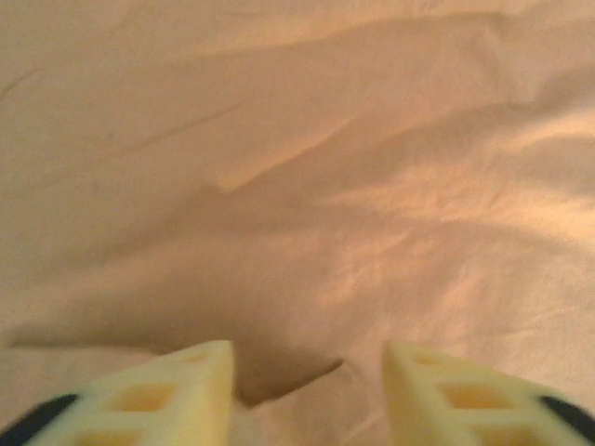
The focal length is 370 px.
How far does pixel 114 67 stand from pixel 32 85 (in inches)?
1.09

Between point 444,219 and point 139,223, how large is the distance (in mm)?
117

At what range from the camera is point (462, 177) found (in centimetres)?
14.8

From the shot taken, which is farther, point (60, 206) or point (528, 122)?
point (528, 122)

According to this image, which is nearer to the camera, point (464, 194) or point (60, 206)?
point (60, 206)

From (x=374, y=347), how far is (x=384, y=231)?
0.152 feet

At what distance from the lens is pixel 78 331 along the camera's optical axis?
0.128m

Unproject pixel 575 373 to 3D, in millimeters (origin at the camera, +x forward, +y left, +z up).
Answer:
(159, -121, -66)

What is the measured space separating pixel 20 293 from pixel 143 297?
0.041 metres

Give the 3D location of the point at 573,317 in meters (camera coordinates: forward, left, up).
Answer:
(0.158, -0.119, -0.041)

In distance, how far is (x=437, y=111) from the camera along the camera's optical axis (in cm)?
14.5

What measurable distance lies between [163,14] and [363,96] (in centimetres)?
7.8

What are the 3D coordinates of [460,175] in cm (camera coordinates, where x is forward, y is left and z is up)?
(14.8, -6.4, 2.0)

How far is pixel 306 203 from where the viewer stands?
139 millimetres

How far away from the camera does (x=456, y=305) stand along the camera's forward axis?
150 millimetres

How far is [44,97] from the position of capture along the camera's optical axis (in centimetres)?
12.4

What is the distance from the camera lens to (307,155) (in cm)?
13.8

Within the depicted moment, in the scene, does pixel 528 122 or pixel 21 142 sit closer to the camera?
pixel 21 142

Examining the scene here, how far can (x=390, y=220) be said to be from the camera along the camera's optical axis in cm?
14.4

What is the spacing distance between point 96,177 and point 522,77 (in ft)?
0.564

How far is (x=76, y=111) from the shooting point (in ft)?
0.412
